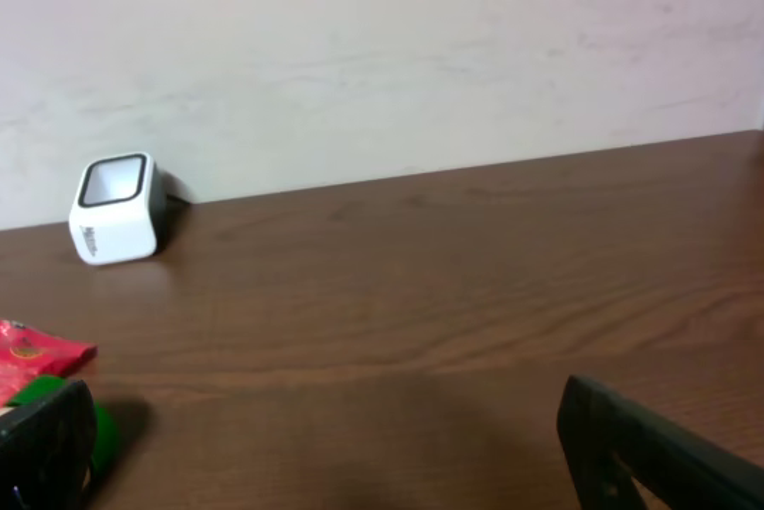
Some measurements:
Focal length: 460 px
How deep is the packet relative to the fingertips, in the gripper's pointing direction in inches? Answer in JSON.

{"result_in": 8.0}

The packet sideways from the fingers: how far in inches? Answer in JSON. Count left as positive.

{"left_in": 9.5}

